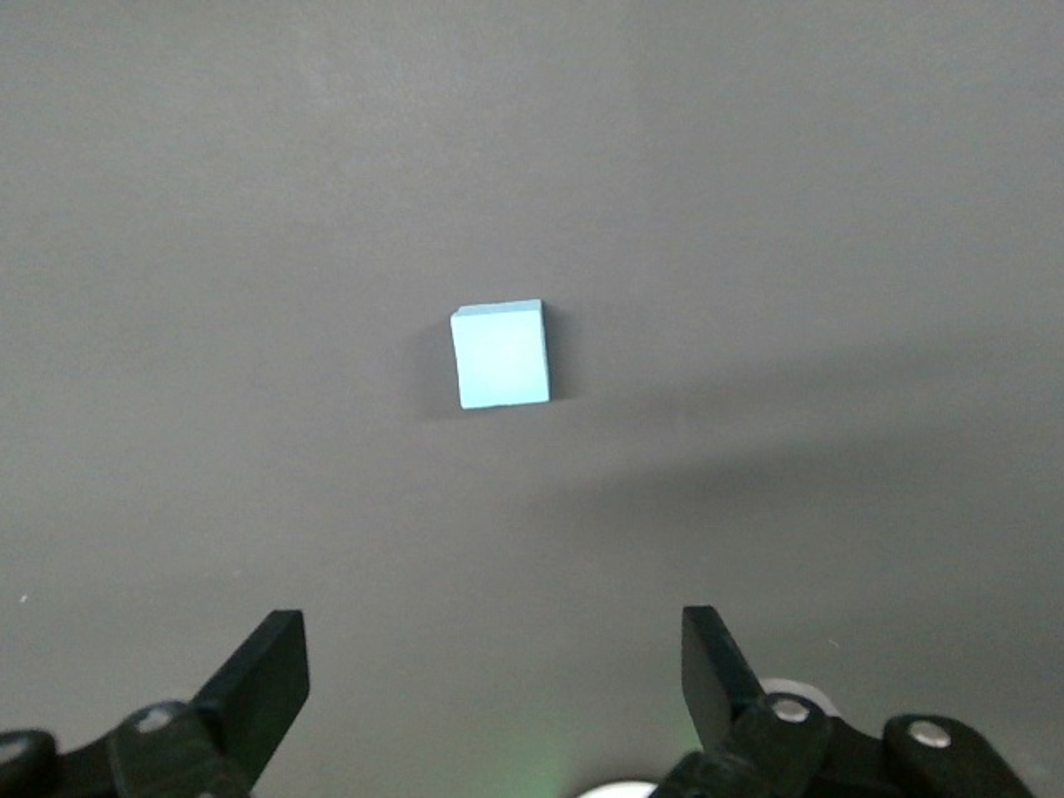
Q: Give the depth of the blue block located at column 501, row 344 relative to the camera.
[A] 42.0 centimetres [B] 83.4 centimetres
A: A
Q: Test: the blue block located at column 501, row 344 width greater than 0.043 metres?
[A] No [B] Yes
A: B
